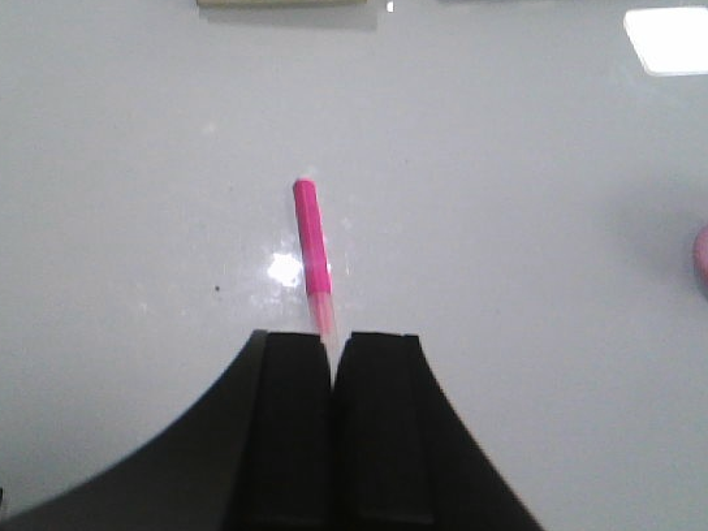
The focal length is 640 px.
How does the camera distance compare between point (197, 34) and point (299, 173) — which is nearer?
point (299, 173)

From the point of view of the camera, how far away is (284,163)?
0.466 metres

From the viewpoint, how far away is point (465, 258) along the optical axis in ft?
1.391

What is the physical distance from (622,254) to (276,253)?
22.8 centimetres

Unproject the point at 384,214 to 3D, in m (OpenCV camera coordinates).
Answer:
(0.021, -0.036, 0.443)

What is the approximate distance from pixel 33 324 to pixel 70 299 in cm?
2.6

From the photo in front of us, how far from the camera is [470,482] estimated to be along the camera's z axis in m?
0.079

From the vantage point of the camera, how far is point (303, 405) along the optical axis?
94 mm

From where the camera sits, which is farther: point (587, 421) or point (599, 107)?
point (599, 107)

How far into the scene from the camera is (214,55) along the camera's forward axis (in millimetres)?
529

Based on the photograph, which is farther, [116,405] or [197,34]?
[197,34]

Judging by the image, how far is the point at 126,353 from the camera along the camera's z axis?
388 millimetres

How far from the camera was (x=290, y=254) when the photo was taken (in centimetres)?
42.5

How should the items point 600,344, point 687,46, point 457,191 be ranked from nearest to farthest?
1. point 600,344
2. point 457,191
3. point 687,46

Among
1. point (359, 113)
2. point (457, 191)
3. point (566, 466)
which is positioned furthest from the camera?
point (359, 113)

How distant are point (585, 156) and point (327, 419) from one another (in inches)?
16.77

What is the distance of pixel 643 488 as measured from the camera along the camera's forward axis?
0.351 metres

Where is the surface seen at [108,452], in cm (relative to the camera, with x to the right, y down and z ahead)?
(-13.6, 10.3, 35.7)

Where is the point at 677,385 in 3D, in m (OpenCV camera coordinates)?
(0.186, 0.069, 0.380)

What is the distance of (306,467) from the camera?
8.1cm

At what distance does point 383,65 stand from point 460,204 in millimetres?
152

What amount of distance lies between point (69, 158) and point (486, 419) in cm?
34.7

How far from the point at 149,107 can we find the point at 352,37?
181 mm
